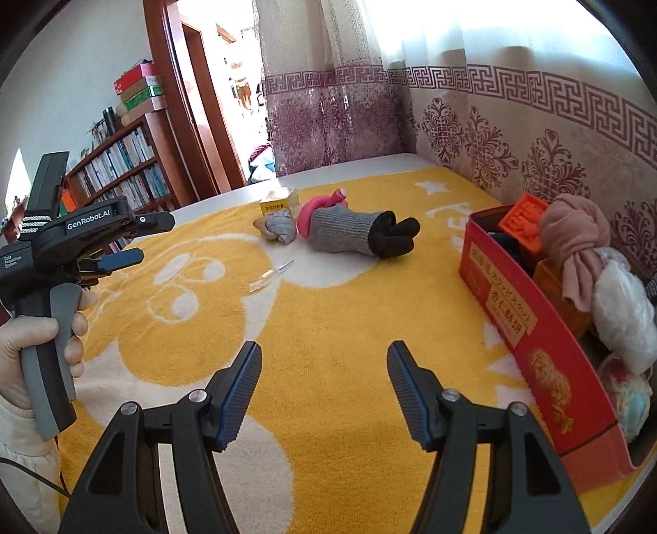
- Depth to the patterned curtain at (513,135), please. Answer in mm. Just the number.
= 227
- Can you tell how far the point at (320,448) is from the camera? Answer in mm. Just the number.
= 129
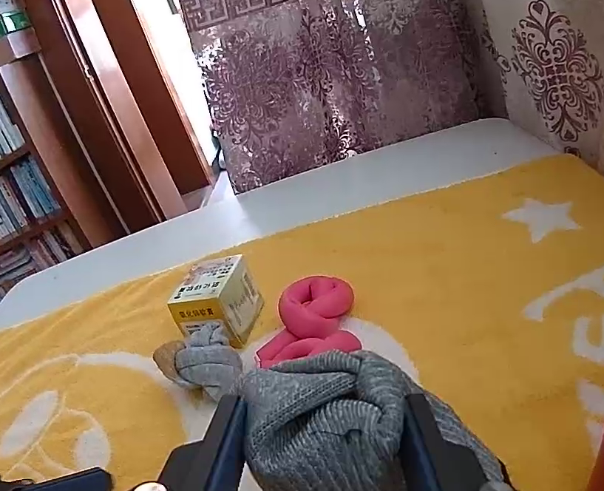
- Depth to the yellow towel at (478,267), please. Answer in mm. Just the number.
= 291
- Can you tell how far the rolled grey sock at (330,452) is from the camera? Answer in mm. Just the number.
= 101
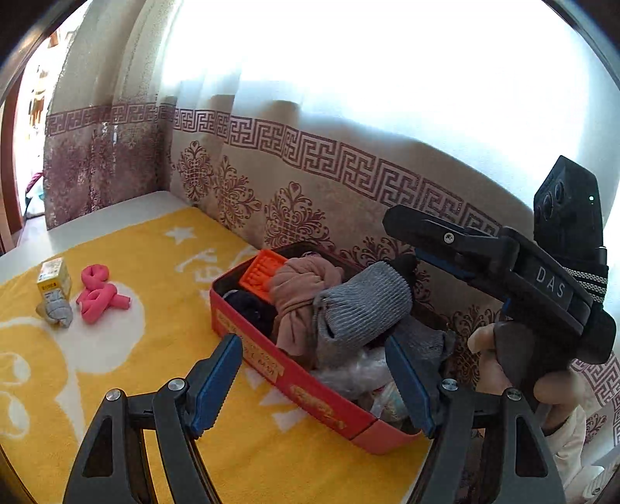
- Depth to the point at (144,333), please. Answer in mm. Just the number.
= 215
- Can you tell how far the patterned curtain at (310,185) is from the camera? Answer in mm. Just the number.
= 292
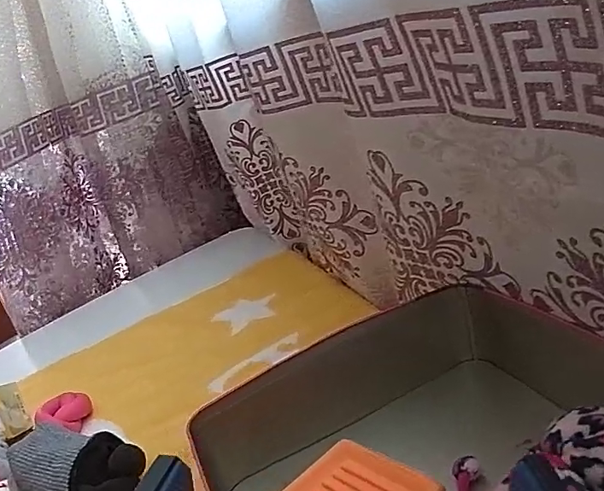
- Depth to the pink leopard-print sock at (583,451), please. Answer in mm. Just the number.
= 172
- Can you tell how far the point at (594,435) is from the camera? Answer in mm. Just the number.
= 175
